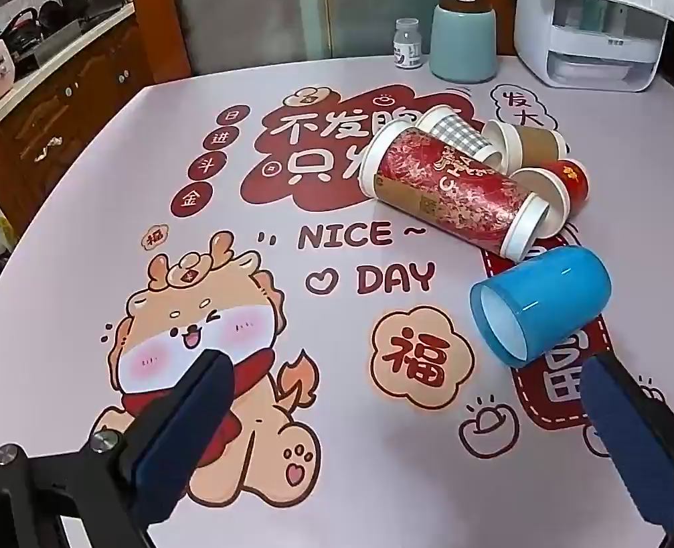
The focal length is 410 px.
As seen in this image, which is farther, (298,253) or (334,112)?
(334,112)

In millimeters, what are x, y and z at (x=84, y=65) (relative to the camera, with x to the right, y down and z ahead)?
(-1153, -854, 1391)

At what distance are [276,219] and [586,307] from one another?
1.039ft

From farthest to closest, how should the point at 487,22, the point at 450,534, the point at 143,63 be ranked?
the point at 143,63, the point at 487,22, the point at 450,534

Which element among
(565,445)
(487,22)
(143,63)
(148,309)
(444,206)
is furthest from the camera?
(143,63)

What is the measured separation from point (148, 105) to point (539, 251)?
735 mm

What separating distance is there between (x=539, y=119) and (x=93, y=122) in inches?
69.35

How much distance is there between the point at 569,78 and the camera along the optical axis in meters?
0.56

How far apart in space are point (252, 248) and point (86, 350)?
0.21m

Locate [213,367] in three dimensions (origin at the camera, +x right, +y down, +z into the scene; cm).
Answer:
(-3.4, 2.6, 10.7)

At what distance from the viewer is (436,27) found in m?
0.56

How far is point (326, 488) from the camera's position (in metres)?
0.26

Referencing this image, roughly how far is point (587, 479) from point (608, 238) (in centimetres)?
25.3

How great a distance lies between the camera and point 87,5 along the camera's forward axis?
145.1 centimetres

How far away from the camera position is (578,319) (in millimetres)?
273

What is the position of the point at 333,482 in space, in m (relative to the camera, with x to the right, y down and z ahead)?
(-0.007, 0.147, 0.265)

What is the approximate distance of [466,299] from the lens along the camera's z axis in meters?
0.34

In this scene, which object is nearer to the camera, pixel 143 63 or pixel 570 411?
pixel 570 411

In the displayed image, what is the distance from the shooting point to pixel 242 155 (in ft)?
1.75

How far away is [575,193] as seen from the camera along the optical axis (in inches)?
13.52

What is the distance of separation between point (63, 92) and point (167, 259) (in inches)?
57.91

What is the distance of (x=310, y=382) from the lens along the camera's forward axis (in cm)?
31.7

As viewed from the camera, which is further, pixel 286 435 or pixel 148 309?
pixel 148 309
